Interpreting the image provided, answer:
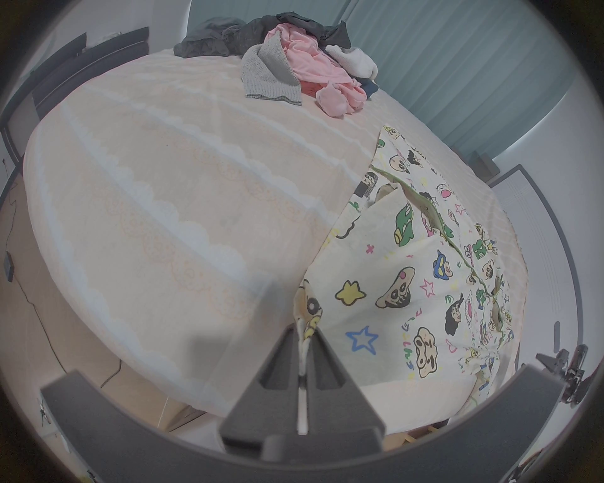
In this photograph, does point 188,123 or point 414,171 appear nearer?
point 188,123

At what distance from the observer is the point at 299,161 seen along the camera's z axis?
0.153 metres

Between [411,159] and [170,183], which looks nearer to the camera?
[170,183]

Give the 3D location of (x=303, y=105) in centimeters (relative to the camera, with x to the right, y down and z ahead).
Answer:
(0.2, -22.0, 21.6)

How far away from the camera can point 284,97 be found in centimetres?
19.7

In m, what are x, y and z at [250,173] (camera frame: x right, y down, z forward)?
(-0.043, -0.057, 0.126)

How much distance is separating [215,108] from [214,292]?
206 millimetres

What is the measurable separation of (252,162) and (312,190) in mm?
59

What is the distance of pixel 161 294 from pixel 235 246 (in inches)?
2.15

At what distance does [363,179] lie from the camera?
178mm

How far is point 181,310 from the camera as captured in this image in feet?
0.249

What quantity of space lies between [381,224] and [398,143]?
0.954ft

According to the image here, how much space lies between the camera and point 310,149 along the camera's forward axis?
168 millimetres

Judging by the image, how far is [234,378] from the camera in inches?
2.88

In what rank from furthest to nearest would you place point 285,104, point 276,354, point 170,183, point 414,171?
point 414,171
point 285,104
point 170,183
point 276,354

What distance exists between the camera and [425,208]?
196mm

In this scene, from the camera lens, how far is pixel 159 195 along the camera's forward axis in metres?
0.092

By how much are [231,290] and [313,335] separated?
53mm

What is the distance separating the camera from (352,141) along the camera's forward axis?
213 mm

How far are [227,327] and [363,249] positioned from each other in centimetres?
10.3

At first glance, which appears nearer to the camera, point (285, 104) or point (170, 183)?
point (170, 183)

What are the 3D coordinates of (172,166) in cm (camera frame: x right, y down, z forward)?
(-10.4, -6.0, 10.2)

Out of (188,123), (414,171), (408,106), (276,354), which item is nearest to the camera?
(276,354)
